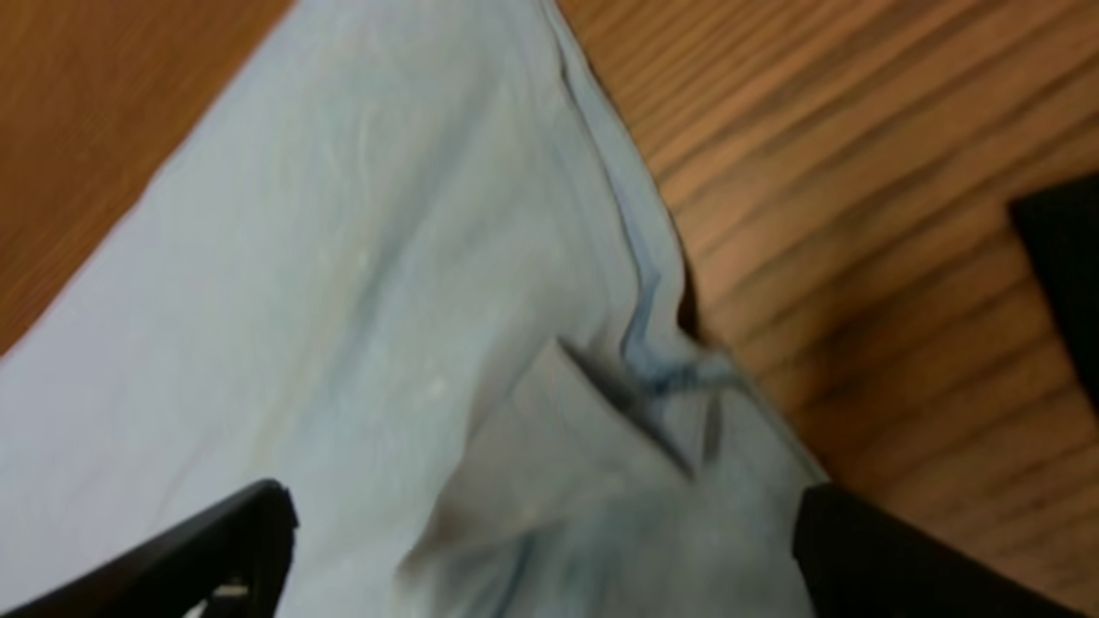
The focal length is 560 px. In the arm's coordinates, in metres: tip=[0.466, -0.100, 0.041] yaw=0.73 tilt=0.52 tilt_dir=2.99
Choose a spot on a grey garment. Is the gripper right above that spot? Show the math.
Grey garment: pixel (399, 225)
Where the gripper would land: (605, 445)
Offset right in the picture ≈ -0.062 m
Offset up in the picture ≈ 0.055 m
Picture right, in the arm's axes = (cos(yaw), sin(yaw)) = (cos(0.73), sin(0.73)) = (0.745, 0.667)
Picture up, in the arm's axes = (-sin(yaw), cos(yaw)) = (-0.667, 0.745)
Move = offset right × picture right + offset up × picture up = -0.062 × (0.745, 0.667) + 0.055 × (-0.667, 0.745) = (-0.083, 0.000) m
Goal = tip + move = (0.466, -0.100) + (-0.083, 0.000) = (0.383, -0.100) m
Length of the move = √((-0.083)² + 0.000²) = 0.083 m
Lined up (within 0.02 m)? 0.083 ≥ 0.02, so no
